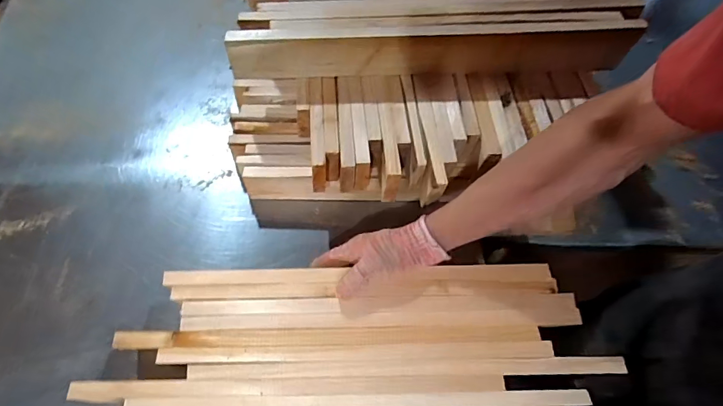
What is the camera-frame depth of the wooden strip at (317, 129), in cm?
58.2
